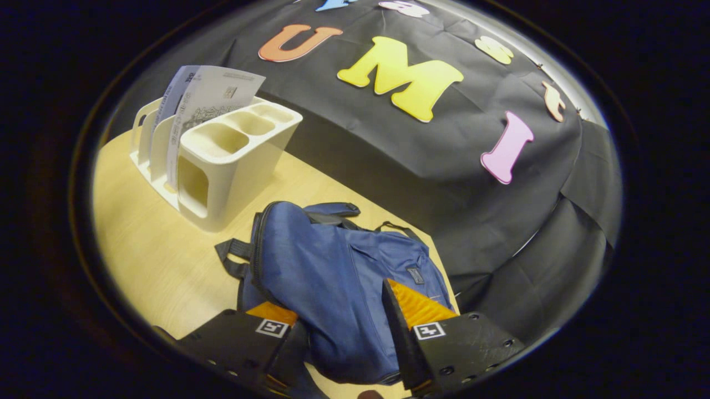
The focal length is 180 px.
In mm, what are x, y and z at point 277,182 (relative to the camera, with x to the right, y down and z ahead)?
(-202, -106, 461)

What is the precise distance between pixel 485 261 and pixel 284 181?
0.987 m

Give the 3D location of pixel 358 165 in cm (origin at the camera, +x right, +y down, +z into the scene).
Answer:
(2.4, -21.2, 63.6)

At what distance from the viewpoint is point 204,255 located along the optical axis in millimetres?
199

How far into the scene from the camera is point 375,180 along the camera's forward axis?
659mm

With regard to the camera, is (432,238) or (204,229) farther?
(432,238)

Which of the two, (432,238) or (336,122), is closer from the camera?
(336,122)

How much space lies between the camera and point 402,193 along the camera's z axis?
2.187ft

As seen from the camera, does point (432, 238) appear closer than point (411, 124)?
No

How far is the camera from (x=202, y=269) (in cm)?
18.1

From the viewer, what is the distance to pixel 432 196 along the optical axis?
0.649 m

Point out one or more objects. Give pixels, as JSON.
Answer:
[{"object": "blue schoolbag", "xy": [333, 266]}, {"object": "books", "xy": [213, 96]}, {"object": "wooden table", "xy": [139, 250]}, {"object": "bookshelf", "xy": [222, 167]}]

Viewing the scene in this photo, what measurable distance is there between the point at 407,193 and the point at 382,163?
0.522ft

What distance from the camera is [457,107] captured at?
1.489 feet

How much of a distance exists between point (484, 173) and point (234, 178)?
0.755 meters

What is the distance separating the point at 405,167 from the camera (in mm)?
607

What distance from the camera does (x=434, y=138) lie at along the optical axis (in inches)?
21.03

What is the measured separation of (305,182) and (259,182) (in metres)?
0.227
